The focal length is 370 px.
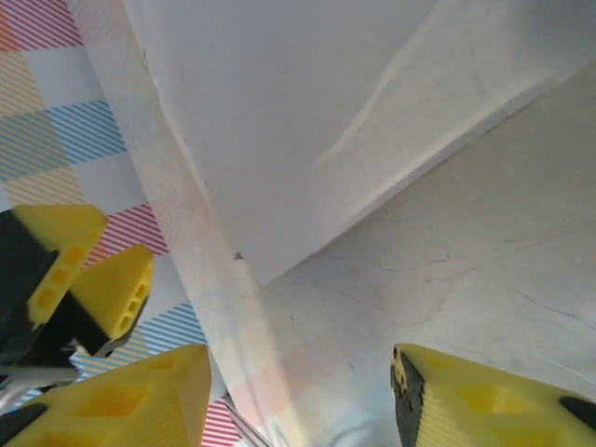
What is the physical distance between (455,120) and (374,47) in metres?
0.040

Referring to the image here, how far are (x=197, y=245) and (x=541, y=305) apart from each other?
0.338m

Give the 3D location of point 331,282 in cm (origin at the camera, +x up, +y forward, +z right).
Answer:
(-3.2, 20.6, 2.1)

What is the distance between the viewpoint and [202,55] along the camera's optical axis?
0.768 ft

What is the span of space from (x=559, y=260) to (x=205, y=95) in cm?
22.4

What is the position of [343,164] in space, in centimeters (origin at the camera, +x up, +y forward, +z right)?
(2.7, 16.3, 2.2)

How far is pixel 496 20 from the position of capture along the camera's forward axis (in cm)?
9.4

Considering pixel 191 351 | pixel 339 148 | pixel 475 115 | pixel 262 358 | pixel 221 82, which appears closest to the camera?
pixel 191 351

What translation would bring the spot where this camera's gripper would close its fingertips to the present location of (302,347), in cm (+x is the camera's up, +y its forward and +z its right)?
(-5.6, 17.9, 0.5)

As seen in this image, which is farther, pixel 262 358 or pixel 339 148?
pixel 262 358

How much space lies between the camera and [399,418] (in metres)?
0.087

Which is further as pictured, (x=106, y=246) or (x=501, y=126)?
(x=106, y=246)

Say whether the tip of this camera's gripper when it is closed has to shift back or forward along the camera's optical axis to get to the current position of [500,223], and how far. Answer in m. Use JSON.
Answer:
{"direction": "forward", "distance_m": 0.021}

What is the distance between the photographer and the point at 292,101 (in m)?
0.176

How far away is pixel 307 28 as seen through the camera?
151 millimetres

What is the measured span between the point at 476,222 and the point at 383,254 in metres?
0.049

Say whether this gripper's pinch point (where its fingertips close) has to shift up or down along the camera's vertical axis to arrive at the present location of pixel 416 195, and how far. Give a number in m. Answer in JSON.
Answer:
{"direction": "up", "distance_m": 0.046}

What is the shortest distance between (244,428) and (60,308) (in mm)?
414

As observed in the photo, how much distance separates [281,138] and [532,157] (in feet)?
0.403

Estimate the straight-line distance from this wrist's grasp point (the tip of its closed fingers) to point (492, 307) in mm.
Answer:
76

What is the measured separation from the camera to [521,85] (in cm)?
9.5

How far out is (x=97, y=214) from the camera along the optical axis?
0.662 feet

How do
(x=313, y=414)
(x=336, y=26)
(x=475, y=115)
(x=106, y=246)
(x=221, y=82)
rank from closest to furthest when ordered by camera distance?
(x=475, y=115) < (x=336, y=26) < (x=221, y=82) < (x=313, y=414) < (x=106, y=246)

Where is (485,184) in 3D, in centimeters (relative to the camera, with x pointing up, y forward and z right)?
(1.2, 11.3, 6.0)

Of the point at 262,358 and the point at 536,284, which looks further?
the point at 262,358

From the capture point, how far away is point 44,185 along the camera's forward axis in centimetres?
52.4

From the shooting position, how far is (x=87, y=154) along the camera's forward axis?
1.822ft
